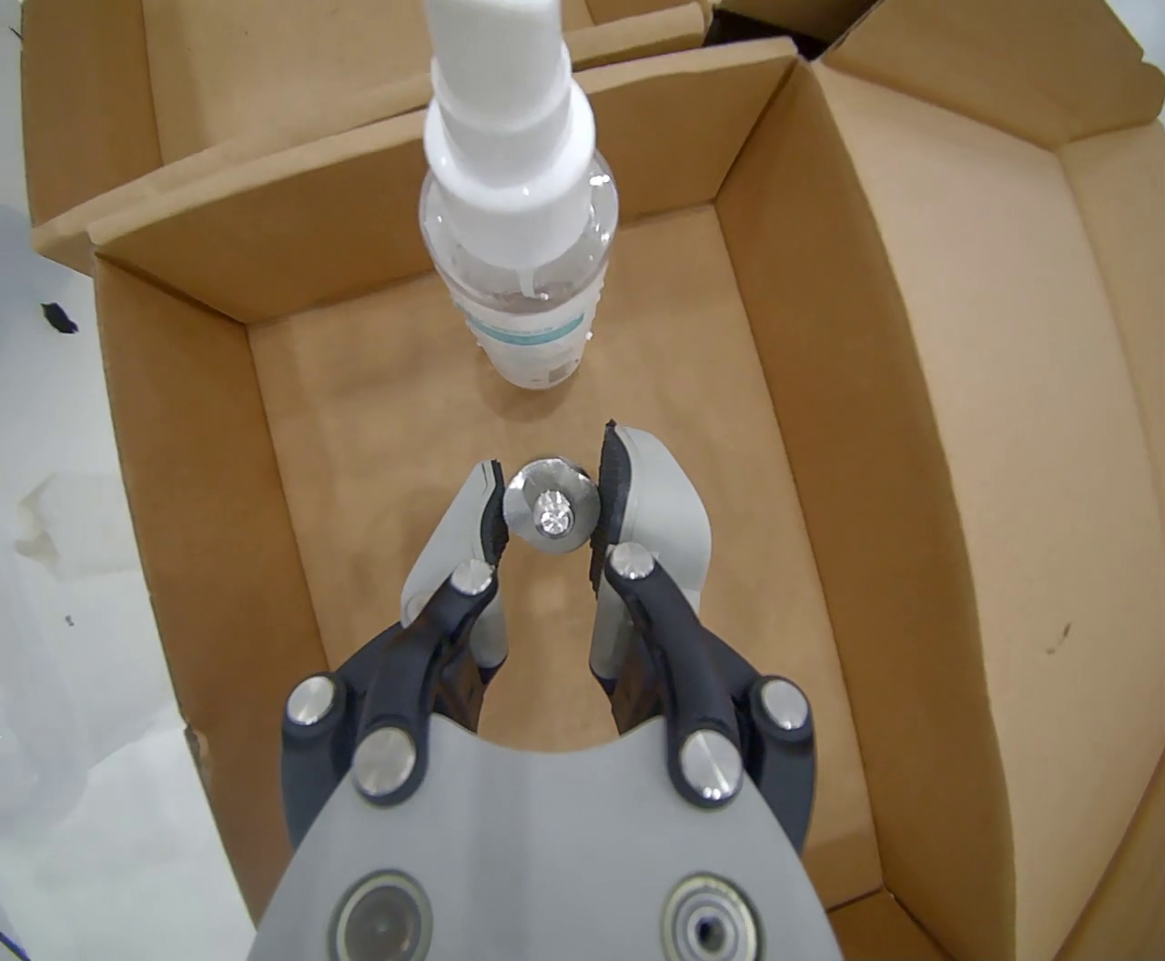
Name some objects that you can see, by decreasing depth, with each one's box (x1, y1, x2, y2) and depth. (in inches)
- brown cardboard box: [90, 0, 1165, 961]; 4.7 in
- clear spray bottle: [420, 0, 618, 389]; 2.6 in

